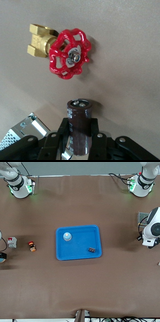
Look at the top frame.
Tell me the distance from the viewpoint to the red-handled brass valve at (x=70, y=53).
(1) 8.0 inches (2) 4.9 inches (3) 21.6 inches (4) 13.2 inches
2
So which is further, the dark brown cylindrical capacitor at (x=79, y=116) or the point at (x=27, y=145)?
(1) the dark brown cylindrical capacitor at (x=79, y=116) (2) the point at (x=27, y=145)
1
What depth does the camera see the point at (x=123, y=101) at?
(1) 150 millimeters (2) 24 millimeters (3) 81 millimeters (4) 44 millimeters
1
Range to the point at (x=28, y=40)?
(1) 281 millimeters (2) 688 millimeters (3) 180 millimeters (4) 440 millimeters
3
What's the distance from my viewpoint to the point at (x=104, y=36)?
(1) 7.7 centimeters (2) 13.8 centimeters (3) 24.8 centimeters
2
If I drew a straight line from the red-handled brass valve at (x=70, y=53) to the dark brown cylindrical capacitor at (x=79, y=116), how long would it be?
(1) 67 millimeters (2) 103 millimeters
1
